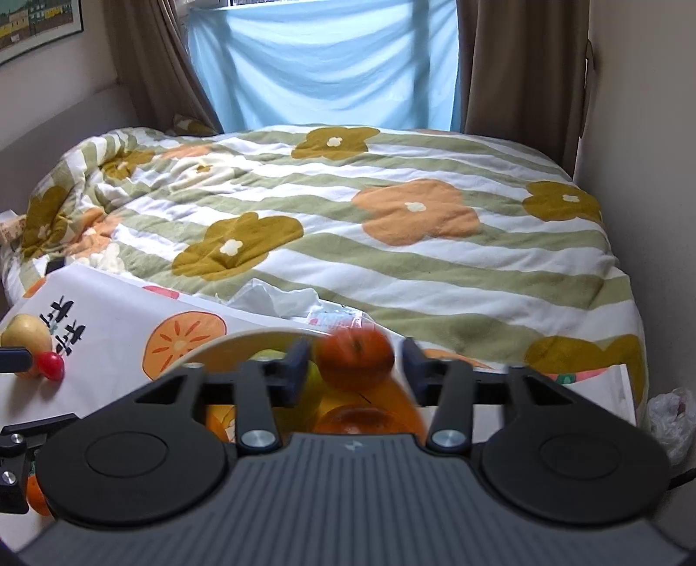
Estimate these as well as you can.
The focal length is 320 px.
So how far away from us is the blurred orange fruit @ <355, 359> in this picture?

About 124 millimeters

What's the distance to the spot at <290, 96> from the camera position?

About 1374 millimeters

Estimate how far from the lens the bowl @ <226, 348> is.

About 216 millimeters

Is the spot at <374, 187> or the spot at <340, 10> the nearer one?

The spot at <374, 187>

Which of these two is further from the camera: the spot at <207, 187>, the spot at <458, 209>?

The spot at <207, 187>

